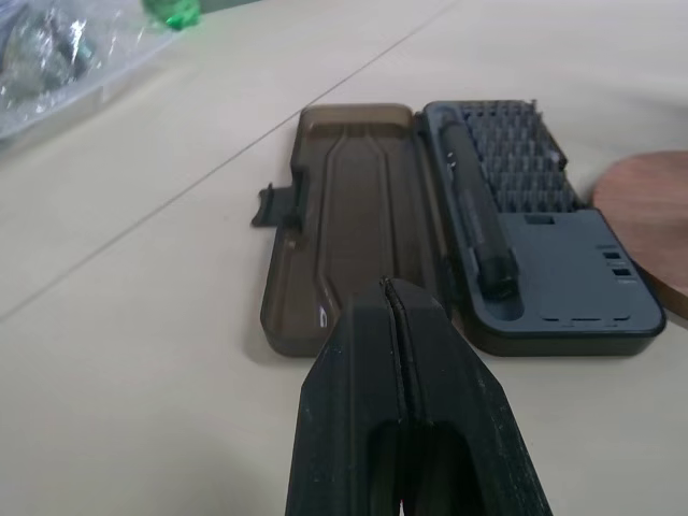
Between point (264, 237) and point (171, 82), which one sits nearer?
point (264, 237)

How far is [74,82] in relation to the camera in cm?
33.0

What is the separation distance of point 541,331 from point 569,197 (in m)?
0.09

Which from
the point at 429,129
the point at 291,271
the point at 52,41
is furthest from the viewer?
the point at 52,41

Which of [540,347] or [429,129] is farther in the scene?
[429,129]

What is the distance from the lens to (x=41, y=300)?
0.21 m

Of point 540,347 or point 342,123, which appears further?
point 342,123

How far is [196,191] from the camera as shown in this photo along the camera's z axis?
0.26 metres

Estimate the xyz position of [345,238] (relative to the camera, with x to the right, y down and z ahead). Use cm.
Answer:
(0.0, -1.3, 22.2)

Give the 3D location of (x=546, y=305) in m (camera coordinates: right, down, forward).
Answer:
(0.084, 0.018, 0.176)

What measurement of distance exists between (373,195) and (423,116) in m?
0.08

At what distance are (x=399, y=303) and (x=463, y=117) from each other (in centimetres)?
24.1

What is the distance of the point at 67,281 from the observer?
214 mm

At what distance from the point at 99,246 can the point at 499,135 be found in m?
0.24

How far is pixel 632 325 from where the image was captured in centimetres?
16.7

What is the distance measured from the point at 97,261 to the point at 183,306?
0.06 m

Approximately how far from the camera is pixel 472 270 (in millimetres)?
186

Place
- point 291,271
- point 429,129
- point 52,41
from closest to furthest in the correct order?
point 291,271, point 429,129, point 52,41

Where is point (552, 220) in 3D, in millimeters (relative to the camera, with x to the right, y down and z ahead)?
(104, -21, 211)

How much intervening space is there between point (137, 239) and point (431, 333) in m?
0.21

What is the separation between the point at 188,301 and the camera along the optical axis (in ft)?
0.66

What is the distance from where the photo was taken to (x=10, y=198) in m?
0.27

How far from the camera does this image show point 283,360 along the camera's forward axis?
0.580 ft
